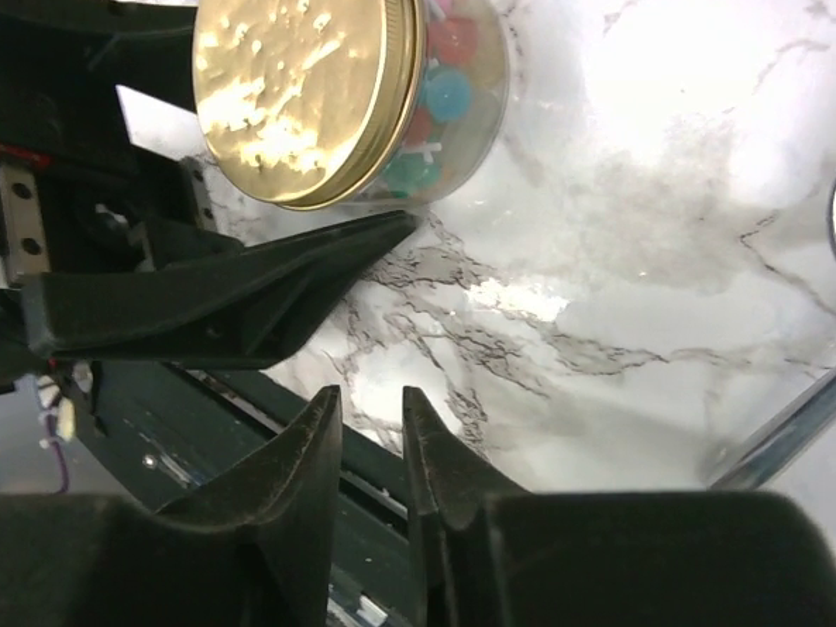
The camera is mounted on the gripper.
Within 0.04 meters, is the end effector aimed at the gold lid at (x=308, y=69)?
no
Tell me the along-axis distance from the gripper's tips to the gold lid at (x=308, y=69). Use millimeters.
Roughly 67 millimeters ahead of the tips.
